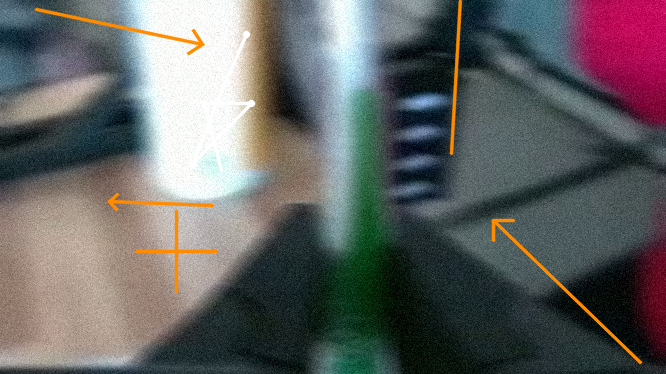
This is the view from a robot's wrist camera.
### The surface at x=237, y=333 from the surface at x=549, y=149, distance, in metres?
2.29 meters.

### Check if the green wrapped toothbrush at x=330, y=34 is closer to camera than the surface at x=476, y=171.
Yes.

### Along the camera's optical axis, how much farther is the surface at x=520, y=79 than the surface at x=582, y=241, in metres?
0.73 meters.

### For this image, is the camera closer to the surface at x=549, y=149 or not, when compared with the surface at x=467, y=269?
No.

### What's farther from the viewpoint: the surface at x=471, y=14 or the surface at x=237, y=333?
The surface at x=471, y=14.

